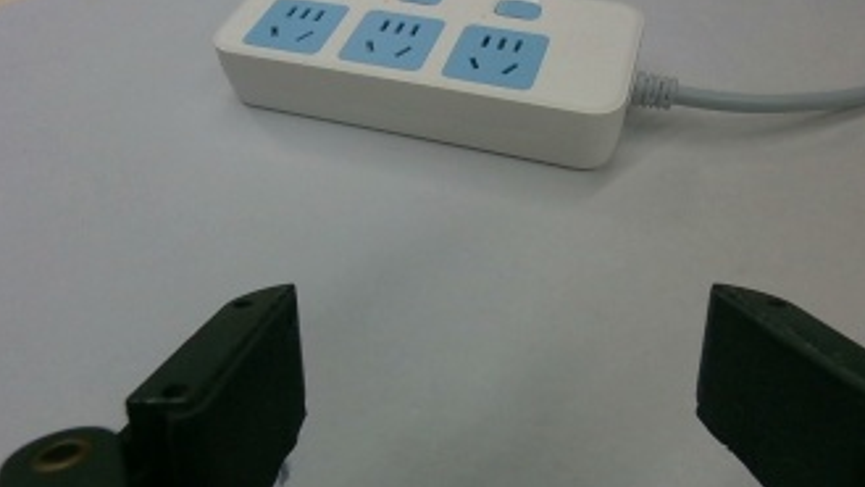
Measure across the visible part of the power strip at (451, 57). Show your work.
True size ~ 16.4 cm
Endpoints: (234, 15), (629, 92)
Size in pixels = sqrt((629 - 234)**2 + (92 - 15)**2) = 402 px
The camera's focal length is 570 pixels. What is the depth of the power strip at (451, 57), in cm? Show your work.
Depth = focal length * true size / size in pixels = 570 * 16.4 / 402 = 23.3 cm
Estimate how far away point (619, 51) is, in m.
0.221
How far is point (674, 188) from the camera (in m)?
0.217
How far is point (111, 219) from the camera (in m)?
0.217
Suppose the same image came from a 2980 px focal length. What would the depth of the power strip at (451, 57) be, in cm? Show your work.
Depth = focal length * true size / size in pixels = 2980 * 16.4 / 402 = 121.6 cm
